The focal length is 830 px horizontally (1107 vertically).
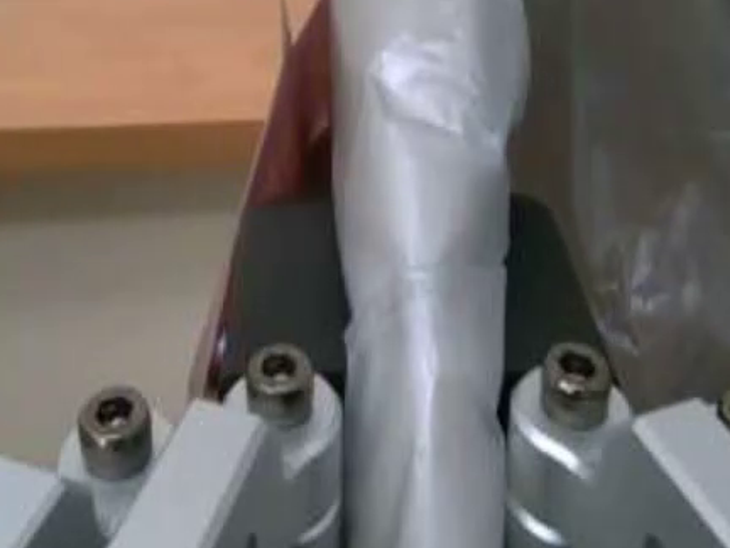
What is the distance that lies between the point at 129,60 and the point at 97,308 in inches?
3.96

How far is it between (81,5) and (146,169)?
236 mm

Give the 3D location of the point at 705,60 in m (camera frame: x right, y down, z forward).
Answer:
(0.056, -0.027, 0.139)

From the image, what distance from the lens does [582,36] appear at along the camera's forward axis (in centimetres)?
13.5

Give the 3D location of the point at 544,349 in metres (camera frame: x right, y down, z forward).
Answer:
(0.022, 0.007, 0.105)

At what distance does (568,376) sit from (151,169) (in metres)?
0.23

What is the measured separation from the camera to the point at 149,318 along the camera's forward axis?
0.33 m

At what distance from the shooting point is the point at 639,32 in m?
0.14

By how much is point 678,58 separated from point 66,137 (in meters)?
0.21

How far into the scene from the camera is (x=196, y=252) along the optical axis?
323mm

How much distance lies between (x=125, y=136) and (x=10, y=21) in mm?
212

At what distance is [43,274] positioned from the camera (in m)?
0.31

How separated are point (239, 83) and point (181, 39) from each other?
90 mm

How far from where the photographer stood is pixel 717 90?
143 millimetres

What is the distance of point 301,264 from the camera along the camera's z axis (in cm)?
11.6

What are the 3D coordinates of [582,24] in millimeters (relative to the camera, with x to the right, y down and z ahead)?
(35, -30, 134)

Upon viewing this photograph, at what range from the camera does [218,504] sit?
0.08 m

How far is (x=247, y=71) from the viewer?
36.3 centimetres
